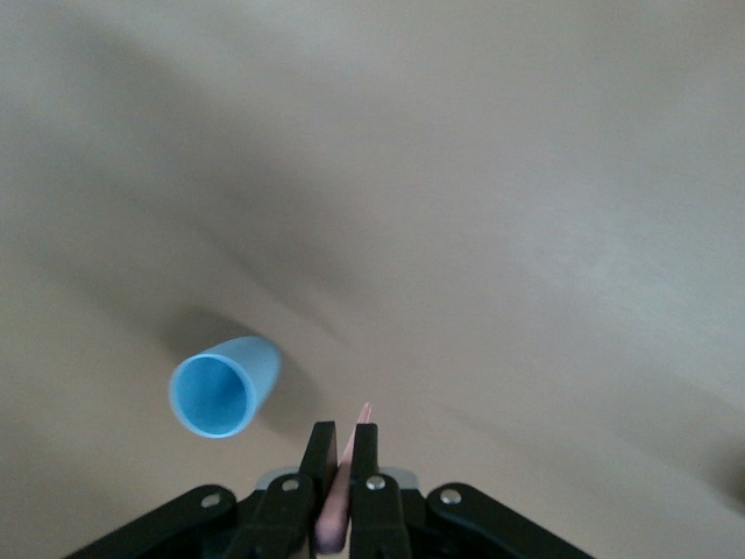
how wide the cup is? Roughly is fine.
My estimate is 8 cm.

How long is the cup physically? Roughly is fine.
I'd put the cup at 12 cm.

depth of the cup
Roughly is fine.
I'd estimate 47 cm.

